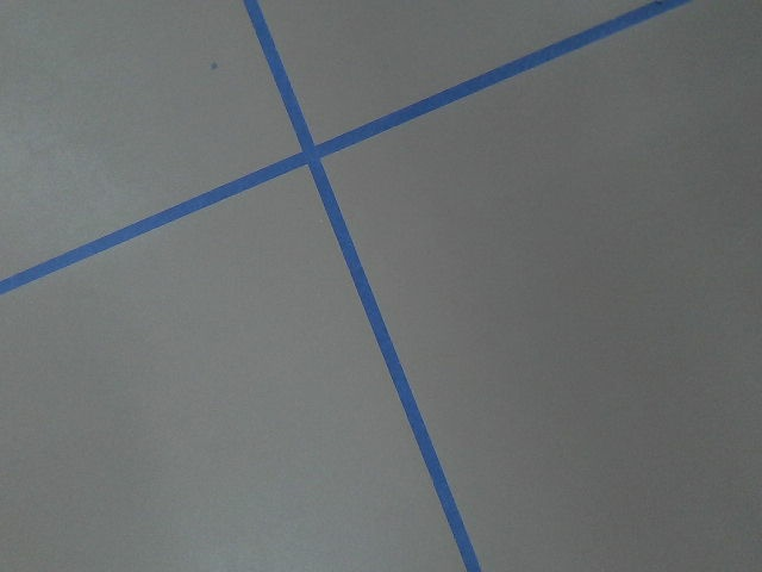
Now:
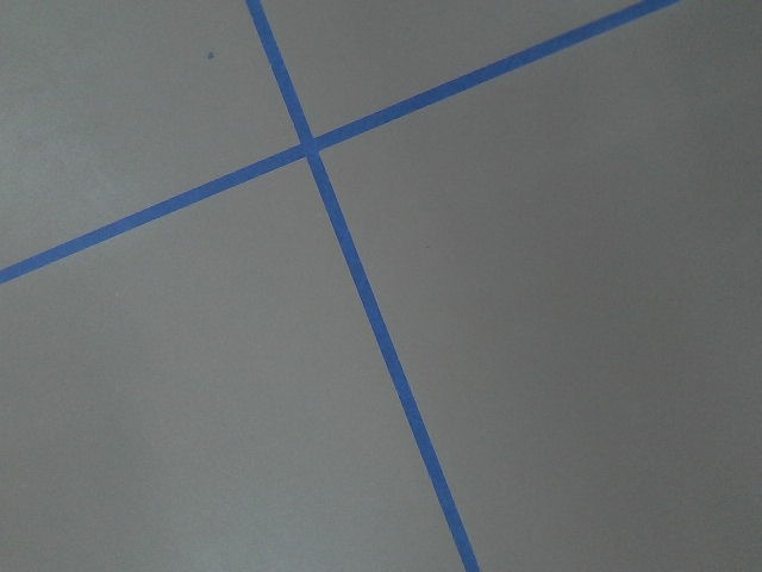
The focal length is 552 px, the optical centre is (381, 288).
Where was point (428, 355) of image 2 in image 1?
[428, 358]
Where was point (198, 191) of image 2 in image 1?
[202, 198]
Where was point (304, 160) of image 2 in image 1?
[306, 167]
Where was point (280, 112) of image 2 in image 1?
[282, 120]
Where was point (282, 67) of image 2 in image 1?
[284, 76]
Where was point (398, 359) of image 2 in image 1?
[399, 362]
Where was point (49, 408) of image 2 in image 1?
[58, 411]
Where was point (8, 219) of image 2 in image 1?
[18, 227]
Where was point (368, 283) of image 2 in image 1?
[369, 287]
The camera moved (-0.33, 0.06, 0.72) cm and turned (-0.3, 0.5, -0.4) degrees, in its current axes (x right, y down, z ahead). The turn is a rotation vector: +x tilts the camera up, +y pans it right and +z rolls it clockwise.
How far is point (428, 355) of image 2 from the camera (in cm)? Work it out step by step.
In image 1: (428, 358)
Lens distortion: small
With the camera's turn undone = (428, 358) rotated by (0.3, -0.5, 0.4) degrees = (423, 355)
Disparity in x = 423 - 428 = -5 px, too small to triangulate
Estimated depth ≈ 39.9 cm
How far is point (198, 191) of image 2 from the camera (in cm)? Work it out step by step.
In image 1: (202, 198)
Lens distortion: small
With the camera's turn undone = (202, 198) rotated by (0.3, -0.5, 0.4) degrees = (197, 193)
Disparity in y = 193 - 191 = 2 px, too small to triangulate
Estimated depth ≈ 40.8 cm
